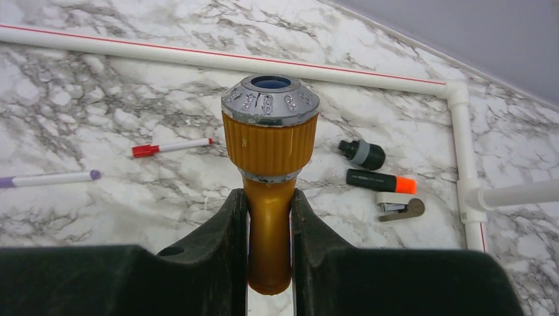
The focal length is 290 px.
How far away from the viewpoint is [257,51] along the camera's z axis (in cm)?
45.6

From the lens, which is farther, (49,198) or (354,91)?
(354,91)

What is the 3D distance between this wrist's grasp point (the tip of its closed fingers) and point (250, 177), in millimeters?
35

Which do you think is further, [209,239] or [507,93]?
[507,93]

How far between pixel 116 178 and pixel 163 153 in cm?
6.7

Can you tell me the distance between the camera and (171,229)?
14.45 inches

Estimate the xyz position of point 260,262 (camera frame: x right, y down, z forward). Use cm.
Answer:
(-0.9, 4.5, 12.5)

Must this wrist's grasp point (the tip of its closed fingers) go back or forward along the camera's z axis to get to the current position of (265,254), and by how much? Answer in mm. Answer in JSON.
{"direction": "back", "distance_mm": 24}

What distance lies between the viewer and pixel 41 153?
1.192 ft

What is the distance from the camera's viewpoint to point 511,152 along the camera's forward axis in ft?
1.61

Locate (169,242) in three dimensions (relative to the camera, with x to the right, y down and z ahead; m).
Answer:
(-0.142, 0.106, 0.363)

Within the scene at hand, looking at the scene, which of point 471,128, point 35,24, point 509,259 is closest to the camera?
point 35,24

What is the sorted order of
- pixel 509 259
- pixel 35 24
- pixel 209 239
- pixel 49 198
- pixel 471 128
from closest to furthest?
pixel 209 239
pixel 49 198
pixel 35 24
pixel 509 259
pixel 471 128

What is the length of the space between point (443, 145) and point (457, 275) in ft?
1.66

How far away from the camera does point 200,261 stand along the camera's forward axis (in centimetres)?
6.0

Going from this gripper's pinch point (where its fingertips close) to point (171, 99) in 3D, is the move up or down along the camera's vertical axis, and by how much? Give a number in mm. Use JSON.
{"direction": "up", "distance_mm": 106}

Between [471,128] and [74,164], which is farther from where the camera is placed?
[471,128]

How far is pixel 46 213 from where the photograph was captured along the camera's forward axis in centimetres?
34.8

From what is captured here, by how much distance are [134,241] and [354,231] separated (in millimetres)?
292

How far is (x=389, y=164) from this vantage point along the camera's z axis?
0.44m

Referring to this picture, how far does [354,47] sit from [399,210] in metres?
0.28

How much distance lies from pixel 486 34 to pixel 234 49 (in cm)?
41.4

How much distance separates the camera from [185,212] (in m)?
0.38

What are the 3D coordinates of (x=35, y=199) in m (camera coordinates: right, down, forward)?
(-0.304, 0.050, 0.349)

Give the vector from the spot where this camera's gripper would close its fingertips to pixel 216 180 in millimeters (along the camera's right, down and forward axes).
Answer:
(-83, 10, 244)

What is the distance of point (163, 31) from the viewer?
43.6 centimetres

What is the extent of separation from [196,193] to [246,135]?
0.30 m
